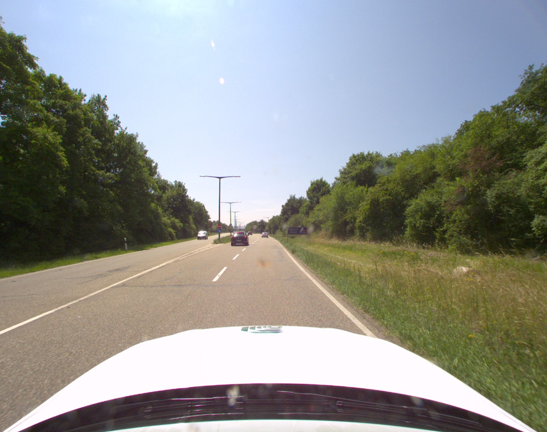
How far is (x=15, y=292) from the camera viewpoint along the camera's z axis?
646 centimetres

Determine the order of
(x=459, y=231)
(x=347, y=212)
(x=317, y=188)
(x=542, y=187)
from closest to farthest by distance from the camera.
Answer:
(x=542, y=187) < (x=459, y=231) < (x=347, y=212) < (x=317, y=188)

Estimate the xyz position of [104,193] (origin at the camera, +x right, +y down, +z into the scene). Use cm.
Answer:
(-1487, -189, 2132)

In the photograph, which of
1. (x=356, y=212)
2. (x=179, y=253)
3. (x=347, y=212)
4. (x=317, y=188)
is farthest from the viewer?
(x=317, y=188)

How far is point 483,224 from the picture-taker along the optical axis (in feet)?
54.7

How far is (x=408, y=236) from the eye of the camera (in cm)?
2125

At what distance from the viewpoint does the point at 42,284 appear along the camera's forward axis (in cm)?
755

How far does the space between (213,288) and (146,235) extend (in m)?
35.8

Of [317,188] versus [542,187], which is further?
[317,188]

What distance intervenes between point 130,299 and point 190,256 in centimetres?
1048

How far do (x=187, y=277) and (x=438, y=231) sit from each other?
19.0 metres

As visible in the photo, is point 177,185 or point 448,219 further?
point 177,185

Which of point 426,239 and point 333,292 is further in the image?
point 426,239

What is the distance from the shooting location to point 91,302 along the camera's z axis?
211 inches

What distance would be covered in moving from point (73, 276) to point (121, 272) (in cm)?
171

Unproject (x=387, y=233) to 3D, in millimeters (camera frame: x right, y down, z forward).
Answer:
(10818, 1720, 24995)

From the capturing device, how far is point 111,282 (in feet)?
24.6

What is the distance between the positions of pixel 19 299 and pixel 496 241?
21861 mm

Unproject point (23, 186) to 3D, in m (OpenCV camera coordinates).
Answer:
(-14.94, -1.70, 14.18)

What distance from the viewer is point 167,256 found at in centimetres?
1589

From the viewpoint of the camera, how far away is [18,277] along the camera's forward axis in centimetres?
882

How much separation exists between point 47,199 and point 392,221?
27937 mm

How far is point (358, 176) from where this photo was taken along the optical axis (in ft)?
135
